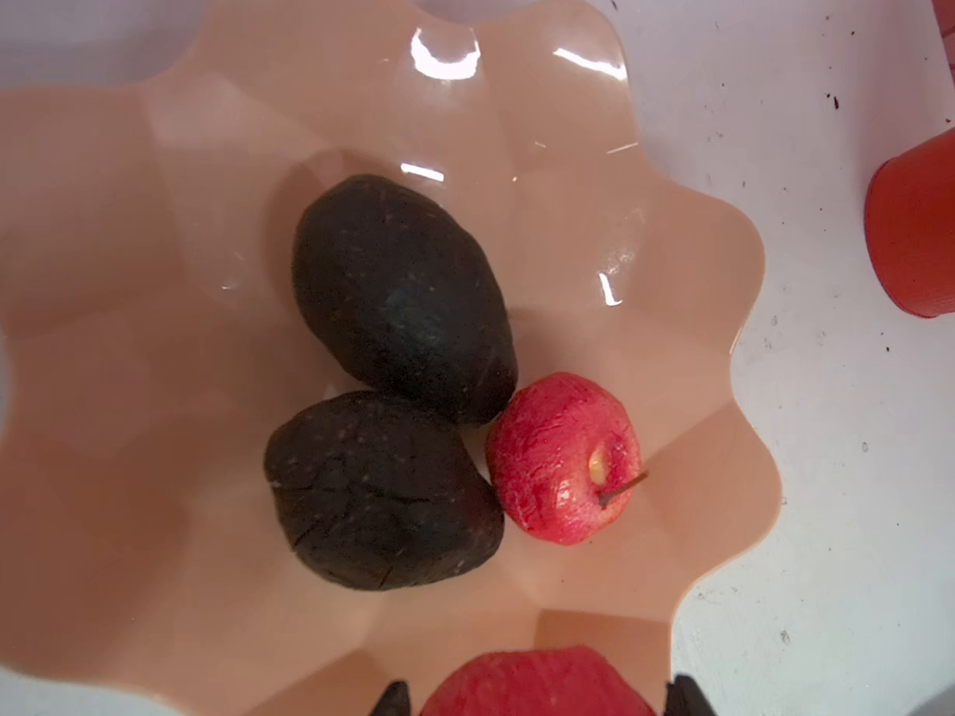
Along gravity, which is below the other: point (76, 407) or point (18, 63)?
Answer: point (18, 63)
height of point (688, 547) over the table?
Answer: 4.7 cm
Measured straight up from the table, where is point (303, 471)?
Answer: 6.2 cm
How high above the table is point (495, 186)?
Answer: 2.3 cm
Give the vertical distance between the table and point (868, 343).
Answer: 0.0 cm
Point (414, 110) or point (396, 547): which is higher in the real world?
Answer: point (396, 547)
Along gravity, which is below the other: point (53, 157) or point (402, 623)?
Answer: point (402, 623)
